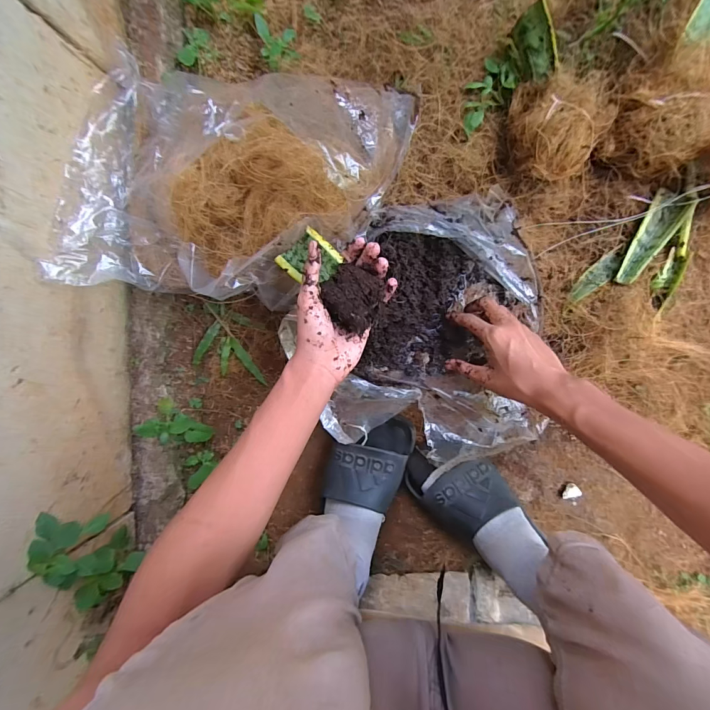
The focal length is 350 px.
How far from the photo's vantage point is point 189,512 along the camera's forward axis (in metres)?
0.304

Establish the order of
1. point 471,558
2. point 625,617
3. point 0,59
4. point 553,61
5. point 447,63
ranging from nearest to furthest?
point 625,617, point 0,59, point 553,61, point 447,63, point 471,558

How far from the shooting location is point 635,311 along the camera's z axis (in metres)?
0.446

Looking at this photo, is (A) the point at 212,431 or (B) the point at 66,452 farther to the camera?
(A) the point at 212,431

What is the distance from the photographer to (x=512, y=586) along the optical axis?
418 mm

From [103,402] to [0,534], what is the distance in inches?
6.53

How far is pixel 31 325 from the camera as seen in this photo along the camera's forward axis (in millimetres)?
367

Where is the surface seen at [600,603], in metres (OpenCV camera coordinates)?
(0.175, 0.177, 0.249)

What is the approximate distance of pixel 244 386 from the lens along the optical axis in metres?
0.551

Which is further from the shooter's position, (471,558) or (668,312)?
(471,558)

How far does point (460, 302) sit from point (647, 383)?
0.889ft

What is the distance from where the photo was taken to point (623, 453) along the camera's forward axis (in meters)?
0.321

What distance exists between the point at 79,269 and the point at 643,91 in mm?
653

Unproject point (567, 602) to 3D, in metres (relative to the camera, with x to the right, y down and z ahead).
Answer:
(0.170, 0.197, 0.280)

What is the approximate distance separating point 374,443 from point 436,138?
42.9cm

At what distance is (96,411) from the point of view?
1.518 feet

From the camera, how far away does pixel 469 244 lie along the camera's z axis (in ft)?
1.571

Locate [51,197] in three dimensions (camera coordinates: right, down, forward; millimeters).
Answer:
(-332, -173, 384)

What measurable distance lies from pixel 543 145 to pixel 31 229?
1.854ft

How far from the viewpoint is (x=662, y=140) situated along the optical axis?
0.389 meters

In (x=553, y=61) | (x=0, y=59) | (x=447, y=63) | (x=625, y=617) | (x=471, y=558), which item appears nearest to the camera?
(x=625, y=617)

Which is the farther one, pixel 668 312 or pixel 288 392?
pixel 668 312

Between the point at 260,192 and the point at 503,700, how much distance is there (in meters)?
0.513
